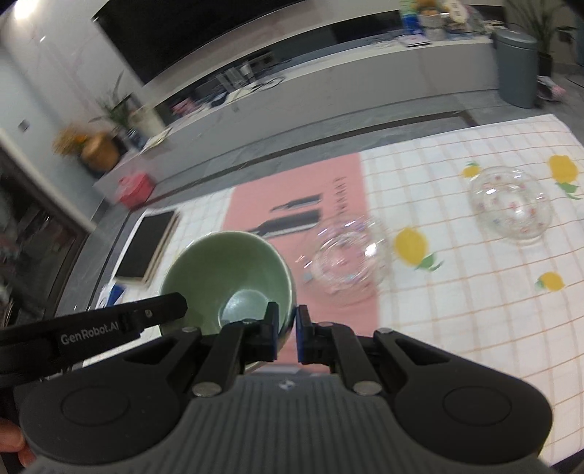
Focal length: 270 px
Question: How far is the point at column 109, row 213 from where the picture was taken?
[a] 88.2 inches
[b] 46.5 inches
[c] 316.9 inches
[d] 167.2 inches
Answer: [a]

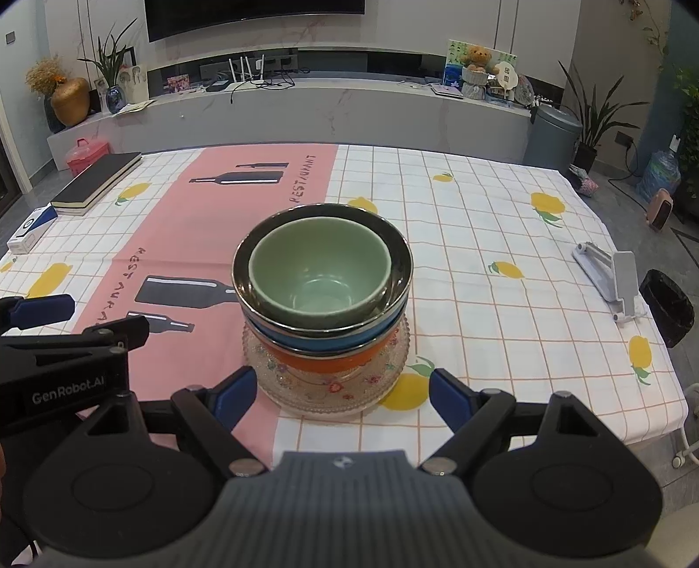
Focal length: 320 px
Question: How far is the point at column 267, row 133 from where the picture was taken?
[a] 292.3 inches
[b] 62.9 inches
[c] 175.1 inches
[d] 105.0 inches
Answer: [b]

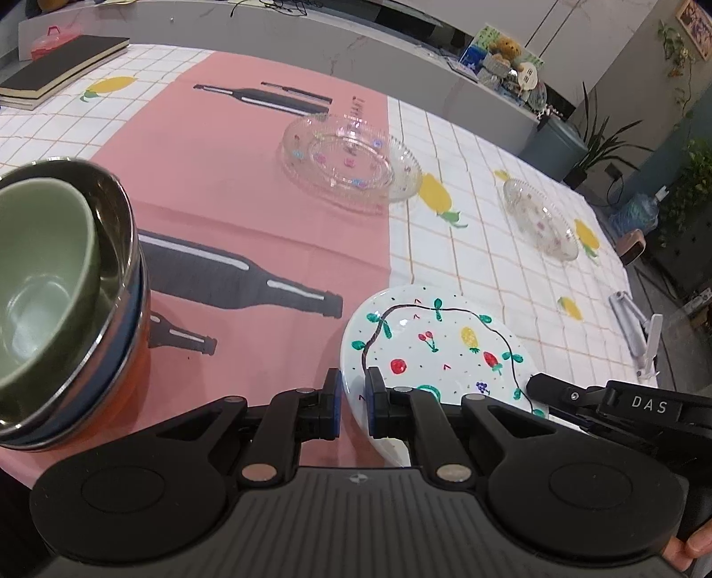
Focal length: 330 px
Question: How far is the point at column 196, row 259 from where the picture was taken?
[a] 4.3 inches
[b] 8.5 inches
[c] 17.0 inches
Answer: [b]

